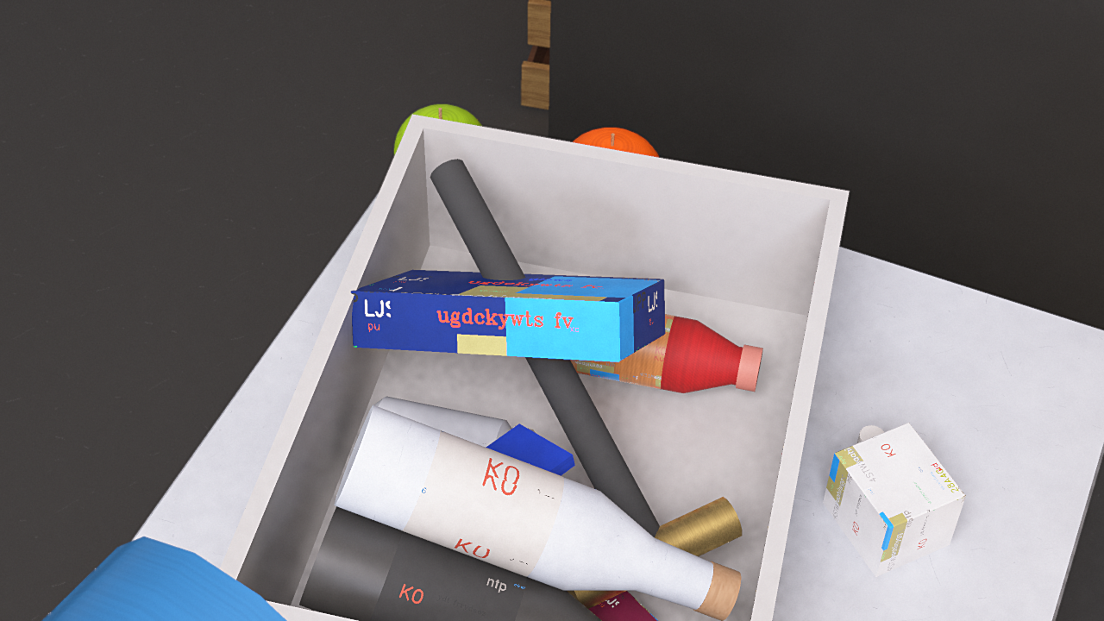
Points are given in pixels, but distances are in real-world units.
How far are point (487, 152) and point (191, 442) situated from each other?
1.231m

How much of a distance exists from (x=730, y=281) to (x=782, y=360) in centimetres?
6.8

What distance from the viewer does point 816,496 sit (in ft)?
3.790

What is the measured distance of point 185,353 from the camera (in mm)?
2424

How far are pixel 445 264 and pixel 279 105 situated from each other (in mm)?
1537

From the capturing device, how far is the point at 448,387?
120.6cm

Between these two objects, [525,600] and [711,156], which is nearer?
[525,600]

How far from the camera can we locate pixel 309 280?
8.248 feet

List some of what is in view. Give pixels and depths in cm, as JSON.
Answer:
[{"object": "bottle", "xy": [518, 517], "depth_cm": 97.3}]

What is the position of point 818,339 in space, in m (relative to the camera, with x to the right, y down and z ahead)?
(0.163, 0.018, 1.086)

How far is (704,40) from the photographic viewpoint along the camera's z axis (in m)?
1.563

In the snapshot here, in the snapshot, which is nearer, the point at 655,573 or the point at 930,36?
the point at 655,573

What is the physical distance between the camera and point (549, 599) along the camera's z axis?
0.993 m

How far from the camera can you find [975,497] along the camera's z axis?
115.7 centimetres

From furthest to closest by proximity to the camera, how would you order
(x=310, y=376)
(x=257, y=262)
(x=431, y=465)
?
(x=257, y=262)
(x=310, y=376)
(x=431, y=465)

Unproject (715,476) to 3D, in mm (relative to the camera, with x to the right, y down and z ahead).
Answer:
(107, 109, 1161)

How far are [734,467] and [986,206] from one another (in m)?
0.515

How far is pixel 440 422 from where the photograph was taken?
1.111 metres
